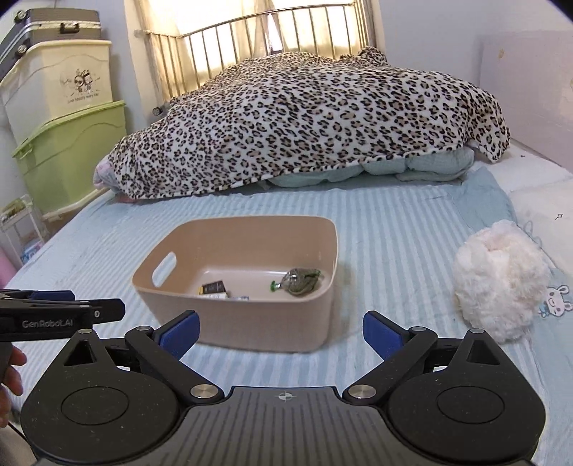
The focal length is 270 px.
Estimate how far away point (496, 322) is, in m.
0.265
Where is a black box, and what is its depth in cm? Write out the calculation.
Pixel: (213, 288)
Opposite edges: (201, 289), (224, 286)
Apparent size = √((224 − 201)² + (289 − 286)²) = 23 px
Physical size ≈ 4.1 cm
Distance from the camera = focal length × physical size ÷ apparent size = 270 × 4.1 ÷ 23 = 48.1 cm
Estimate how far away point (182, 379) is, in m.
0.061
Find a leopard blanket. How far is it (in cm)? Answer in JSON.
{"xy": [315, 122], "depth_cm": 67.8}
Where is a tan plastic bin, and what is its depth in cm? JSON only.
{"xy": [250, 322], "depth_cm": 30.3}
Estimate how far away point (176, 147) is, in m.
0.815
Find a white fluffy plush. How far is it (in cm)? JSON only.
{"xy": [497, 283], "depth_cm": 27.0}
